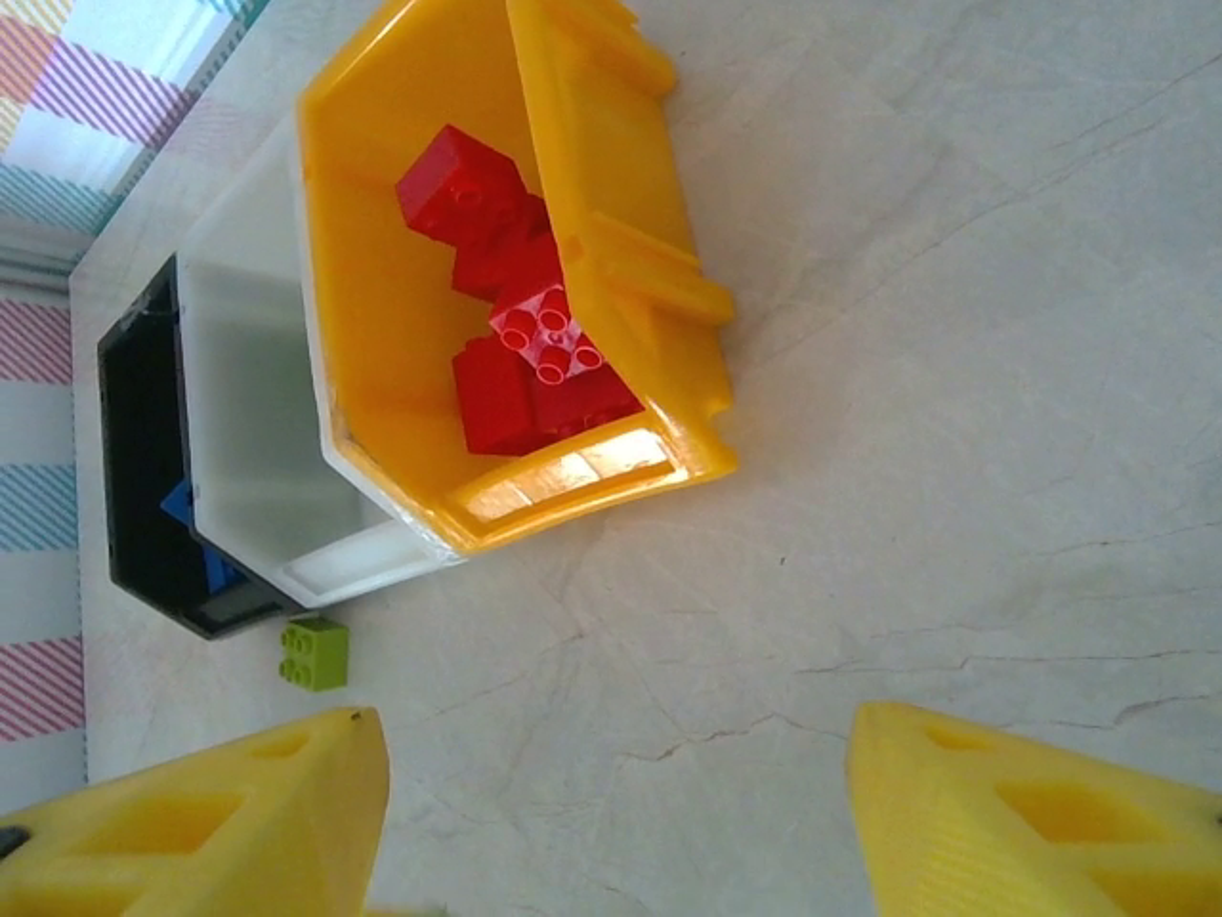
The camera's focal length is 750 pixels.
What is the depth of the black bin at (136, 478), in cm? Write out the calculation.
Real size ≈ 18.2 cm
Edge pixels: (111, 329), (221, 634)
Apparent size = √((221 − 111)² + (634 − 329)²) = 324 px
Distance = focal length × real size / apparent size = 750 × 18.2 / 324 = 42.1 cm
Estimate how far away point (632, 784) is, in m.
0.27
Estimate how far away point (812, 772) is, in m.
0.22
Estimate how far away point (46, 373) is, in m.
0.77
